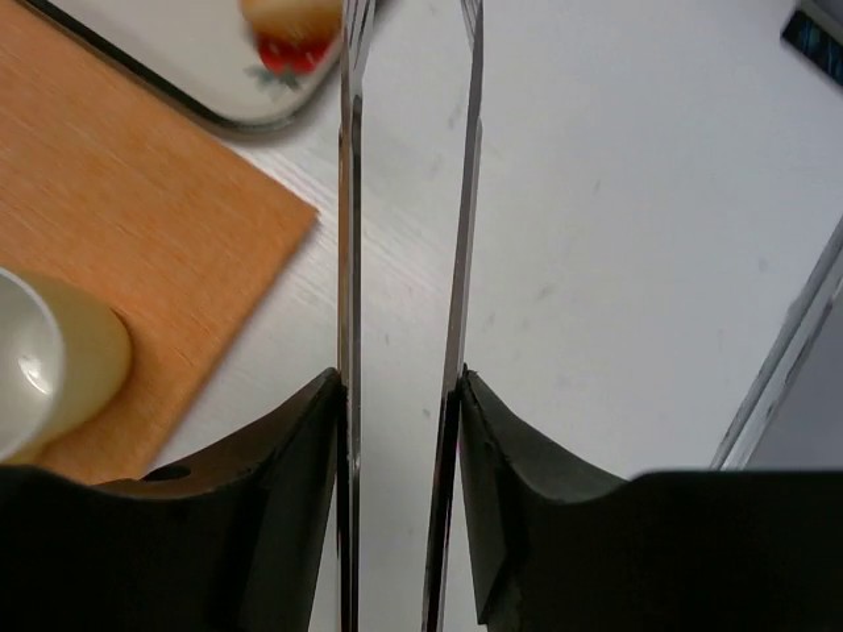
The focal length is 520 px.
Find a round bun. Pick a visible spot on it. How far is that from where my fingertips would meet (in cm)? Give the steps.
Where the fingertips would meet: at (399, 381), depth ≈ 14.9 cm
Round bun: at (299, 23), depth ≈ 28.3 cm
Forward = object depth - fingertip depth = 28.3 - 14.9 = 13.4 cm
Right of the fingertips ≈ -6.1 cm
Down from the fingertips ≈ -18.3 cm
Total distance = √(forward² + right² + down²) = √(13.4² + (-6.1)² + (-18.3)²) = 23.5 cm
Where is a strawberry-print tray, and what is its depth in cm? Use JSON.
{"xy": [194, 49], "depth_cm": 29.6}
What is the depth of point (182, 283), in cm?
28.7
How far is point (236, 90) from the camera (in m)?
0.299
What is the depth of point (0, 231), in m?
0.276
